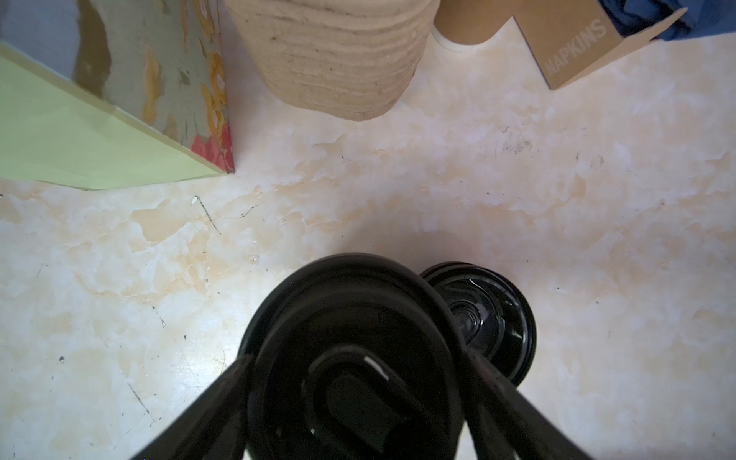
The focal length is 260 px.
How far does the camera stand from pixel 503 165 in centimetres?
22.2

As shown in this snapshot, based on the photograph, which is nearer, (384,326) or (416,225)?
(384,326)

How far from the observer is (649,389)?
216mm

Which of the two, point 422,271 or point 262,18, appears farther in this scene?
point 422,271

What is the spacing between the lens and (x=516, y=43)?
23.0 centimetres

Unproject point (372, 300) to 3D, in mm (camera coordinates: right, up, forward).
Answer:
(5, -27, 89)

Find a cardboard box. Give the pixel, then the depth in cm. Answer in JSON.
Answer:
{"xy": [577, 51], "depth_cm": 19.5}

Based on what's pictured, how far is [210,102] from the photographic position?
179mm

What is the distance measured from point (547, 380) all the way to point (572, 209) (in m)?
0.136

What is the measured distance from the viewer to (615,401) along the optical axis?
0.702 feet

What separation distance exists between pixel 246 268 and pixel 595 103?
331mm

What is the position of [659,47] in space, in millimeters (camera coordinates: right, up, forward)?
(280, 147, 238)

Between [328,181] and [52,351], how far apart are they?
9.39 inches

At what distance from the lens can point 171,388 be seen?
0.642 ft

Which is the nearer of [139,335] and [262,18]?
[262,18]

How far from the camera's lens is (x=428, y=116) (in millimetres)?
221

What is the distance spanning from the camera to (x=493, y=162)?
0.222 m

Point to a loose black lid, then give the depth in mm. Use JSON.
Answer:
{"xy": [489, 319], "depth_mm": 191}

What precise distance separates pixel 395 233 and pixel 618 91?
23.8 cm
